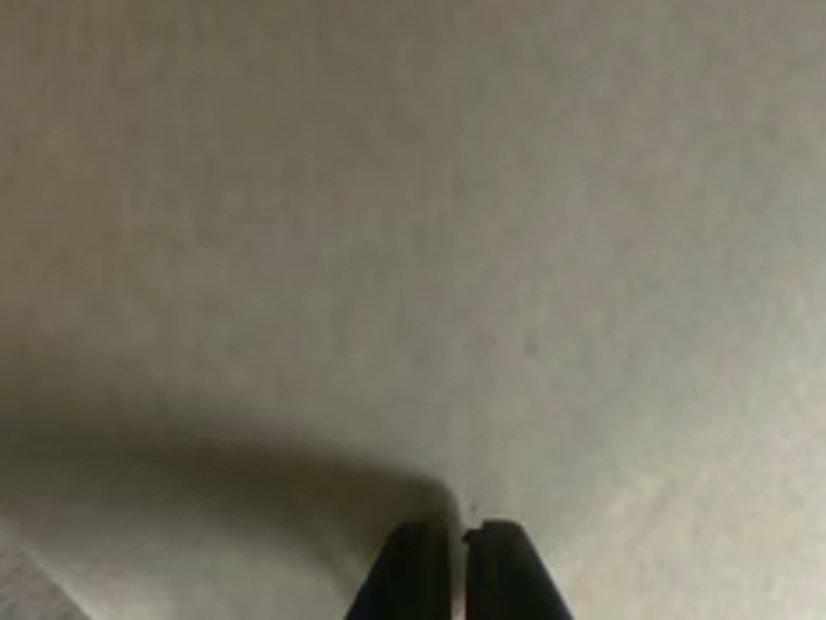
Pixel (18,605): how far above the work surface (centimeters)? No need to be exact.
0 cm
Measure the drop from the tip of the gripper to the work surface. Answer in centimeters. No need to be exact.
11 cm
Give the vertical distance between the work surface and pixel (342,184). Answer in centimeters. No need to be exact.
10 cm
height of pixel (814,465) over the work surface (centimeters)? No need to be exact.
10 cm
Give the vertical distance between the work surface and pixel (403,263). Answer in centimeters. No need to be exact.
10 cm
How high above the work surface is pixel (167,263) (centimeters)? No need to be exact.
10 cm
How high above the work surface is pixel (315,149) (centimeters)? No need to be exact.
10 cm
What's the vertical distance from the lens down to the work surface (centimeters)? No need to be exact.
18 cm
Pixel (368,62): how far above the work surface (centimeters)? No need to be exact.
10 cm
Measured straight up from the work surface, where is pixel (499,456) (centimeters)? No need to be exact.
10 cm
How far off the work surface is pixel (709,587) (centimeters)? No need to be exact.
10 cm
